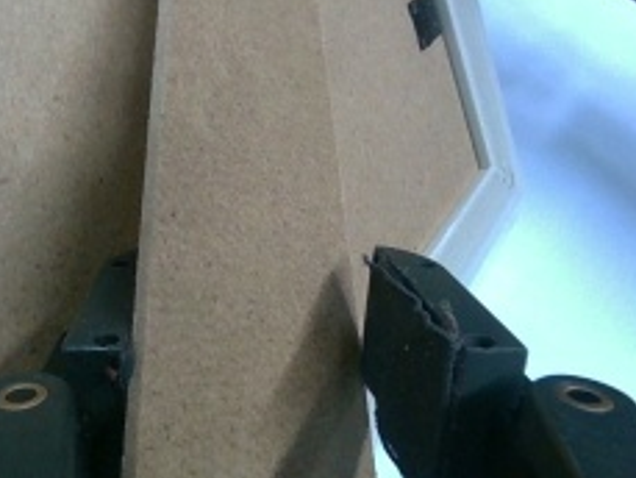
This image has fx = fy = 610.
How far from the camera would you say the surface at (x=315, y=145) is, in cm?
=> Approximately 11 centimeters.
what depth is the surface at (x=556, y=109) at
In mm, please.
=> Around 326 millimeters.
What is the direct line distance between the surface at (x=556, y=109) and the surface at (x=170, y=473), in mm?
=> Around 304 millimeters.
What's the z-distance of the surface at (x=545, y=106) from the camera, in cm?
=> Depth: 32 centimeters.
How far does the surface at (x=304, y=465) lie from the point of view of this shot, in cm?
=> 8 centimeters from the camera.
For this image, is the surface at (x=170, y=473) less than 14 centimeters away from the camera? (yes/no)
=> Yes
